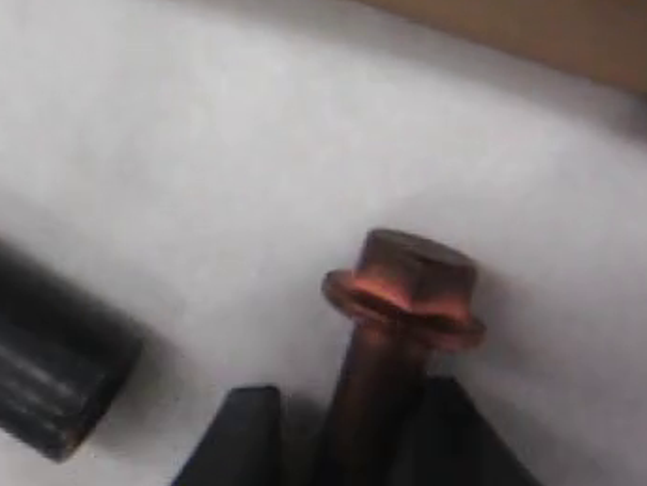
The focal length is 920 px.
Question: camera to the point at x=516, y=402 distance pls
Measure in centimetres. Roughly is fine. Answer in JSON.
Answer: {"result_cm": 12}

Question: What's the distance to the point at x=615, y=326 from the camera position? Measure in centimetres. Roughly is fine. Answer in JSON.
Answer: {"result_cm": 12}

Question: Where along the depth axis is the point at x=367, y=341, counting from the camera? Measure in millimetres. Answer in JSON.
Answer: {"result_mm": 107}

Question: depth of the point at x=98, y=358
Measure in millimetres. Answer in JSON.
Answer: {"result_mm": 115}

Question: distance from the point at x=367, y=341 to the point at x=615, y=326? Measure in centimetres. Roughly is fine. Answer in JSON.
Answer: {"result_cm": 4}

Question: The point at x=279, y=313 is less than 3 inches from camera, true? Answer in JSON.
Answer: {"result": false}

